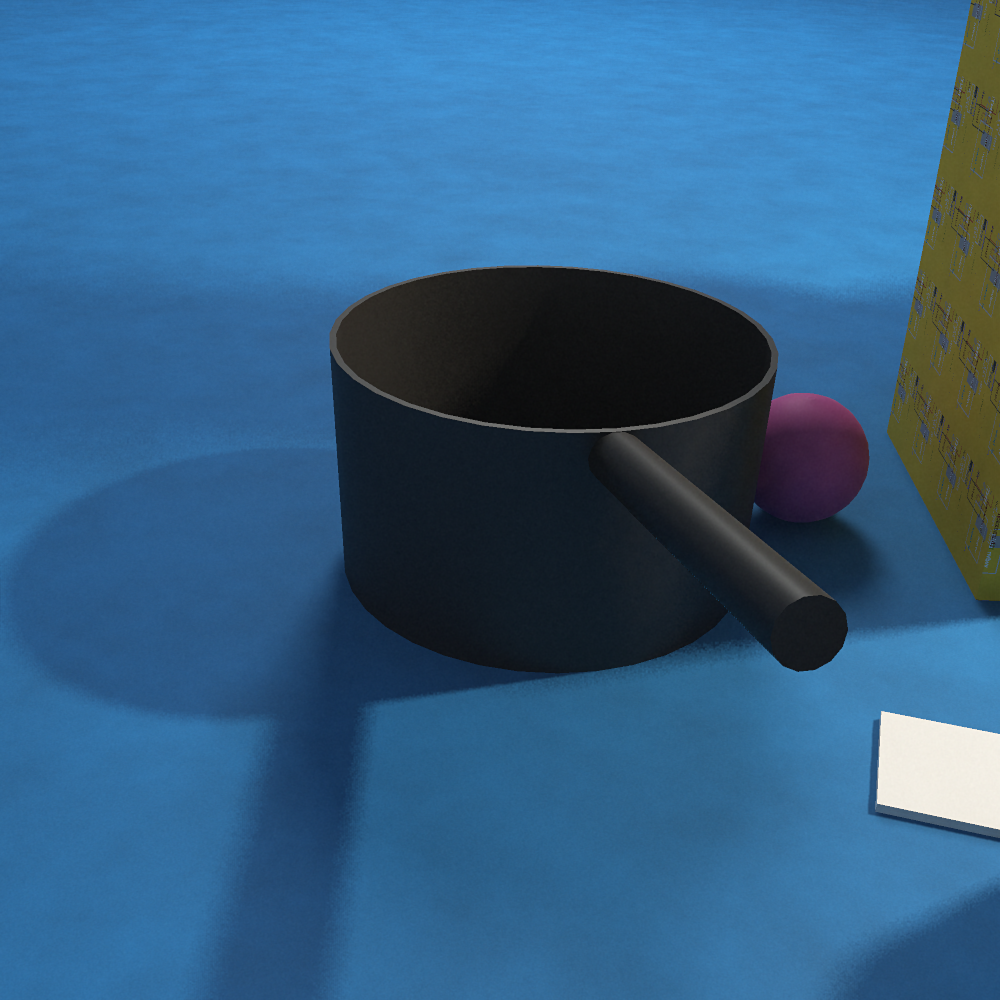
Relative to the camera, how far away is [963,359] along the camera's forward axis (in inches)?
24.56

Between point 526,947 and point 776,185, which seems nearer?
point 526,947

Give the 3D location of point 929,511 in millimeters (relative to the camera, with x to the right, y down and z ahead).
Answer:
(228, 6, 666)

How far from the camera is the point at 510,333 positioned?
26.11 inches

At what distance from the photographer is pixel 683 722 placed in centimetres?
50.7

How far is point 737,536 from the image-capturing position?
367 mm

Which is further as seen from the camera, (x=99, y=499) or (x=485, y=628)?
(x=99, y=499)

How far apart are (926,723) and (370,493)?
0.247 m

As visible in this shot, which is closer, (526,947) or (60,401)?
(526,947)

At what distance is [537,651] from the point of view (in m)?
0.529

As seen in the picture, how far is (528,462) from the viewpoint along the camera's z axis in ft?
1.586

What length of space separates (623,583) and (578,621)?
2.5 centimetres

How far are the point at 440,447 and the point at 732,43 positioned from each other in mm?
1753

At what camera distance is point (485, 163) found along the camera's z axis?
4.269ft

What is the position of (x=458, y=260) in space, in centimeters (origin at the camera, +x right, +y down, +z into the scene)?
(-3.4, -19.5, 101.9)

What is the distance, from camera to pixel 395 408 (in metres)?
0.498

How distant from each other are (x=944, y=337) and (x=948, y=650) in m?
0.183
